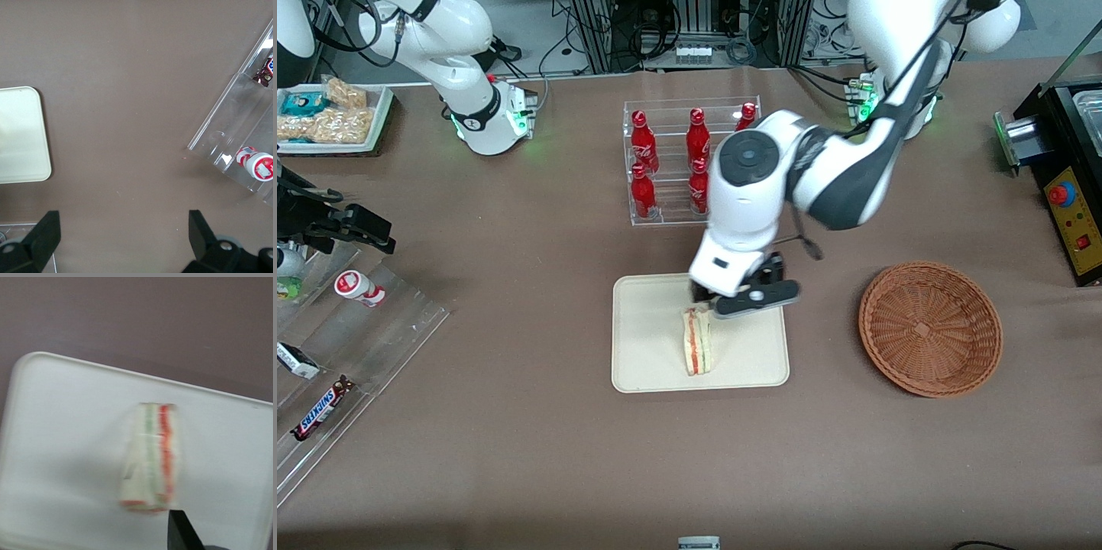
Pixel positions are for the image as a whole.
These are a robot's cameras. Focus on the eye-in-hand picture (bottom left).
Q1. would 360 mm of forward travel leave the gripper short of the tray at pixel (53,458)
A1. No

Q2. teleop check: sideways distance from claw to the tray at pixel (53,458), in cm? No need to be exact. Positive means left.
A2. 5

